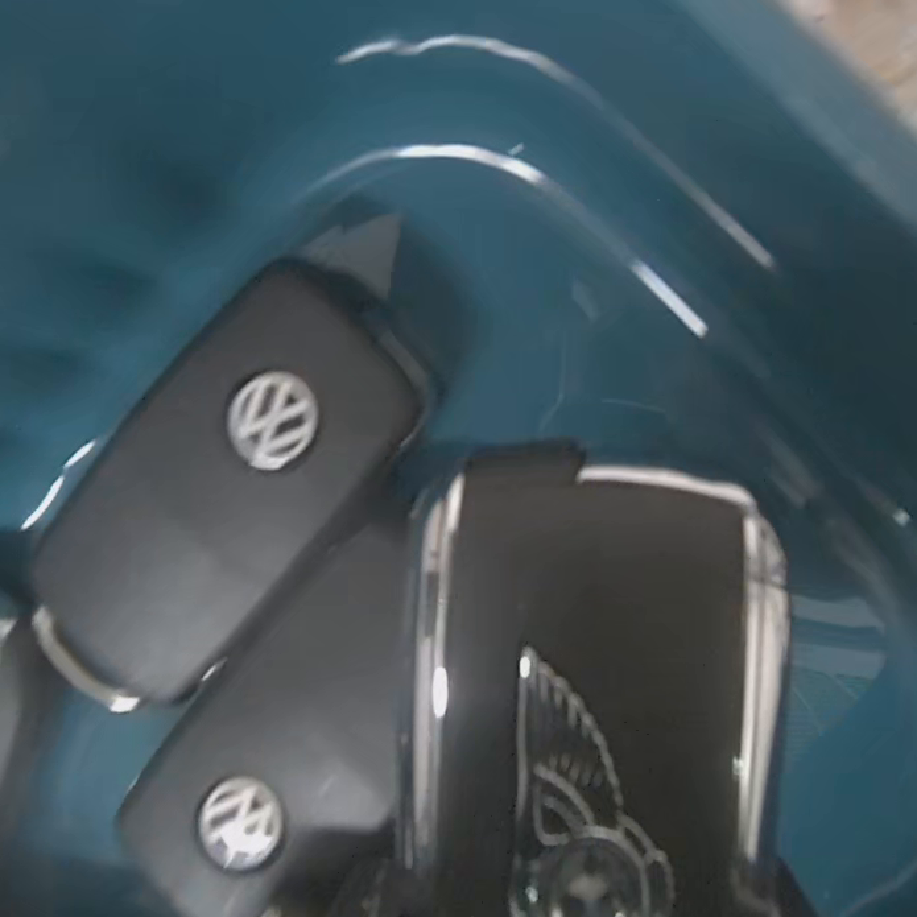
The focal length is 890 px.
Teleop here, how wide is the black flip key at (272, 425) so I can set the jaws?
To fit around the black flip key at (272, 425), the fingers should spread 3.2 cm.
Compute the real length of the black flip key at (272, 425).
Measured along its longest side, the black flip key at (272, 425) is about 6.7 cm.
Compare the black car key at (597, 579) with the black flip key at (272, 425): which one is closer to the camera?
For the black car key at (597, 579) versus the black flip key at (272, 425), closer to the camera is the black car key.
